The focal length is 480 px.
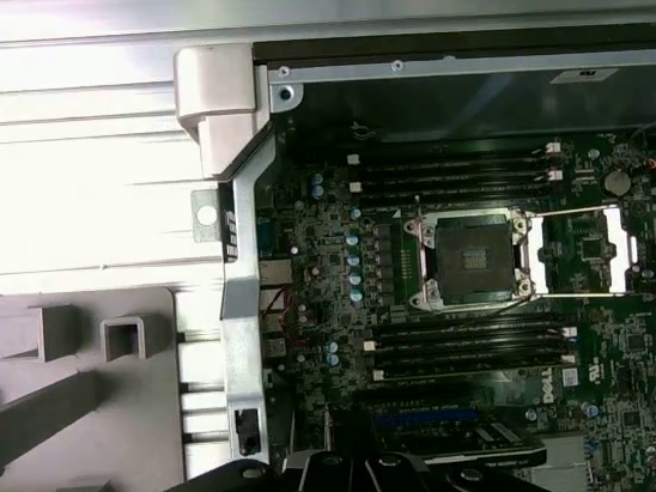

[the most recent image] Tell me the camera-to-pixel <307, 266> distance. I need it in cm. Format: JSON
{"result_cm": 35.5}
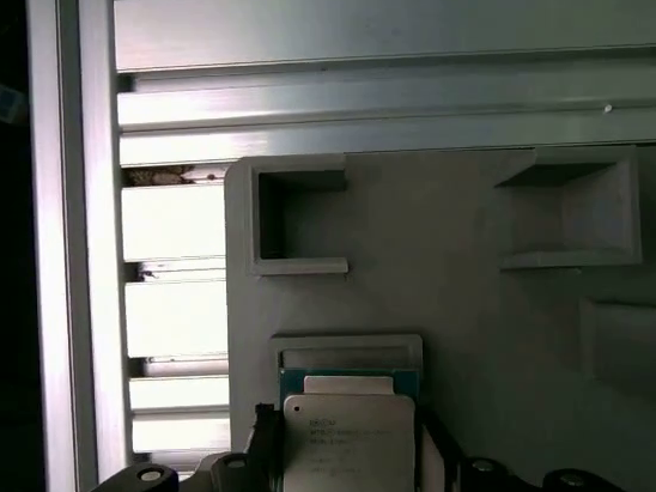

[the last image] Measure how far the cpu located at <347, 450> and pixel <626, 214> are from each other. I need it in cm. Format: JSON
{"result_cm": 11.5}
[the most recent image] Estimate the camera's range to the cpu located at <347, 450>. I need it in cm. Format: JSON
{"result_cm": 14.7}
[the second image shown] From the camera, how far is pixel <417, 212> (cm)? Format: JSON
{"result_cm": 18.9}
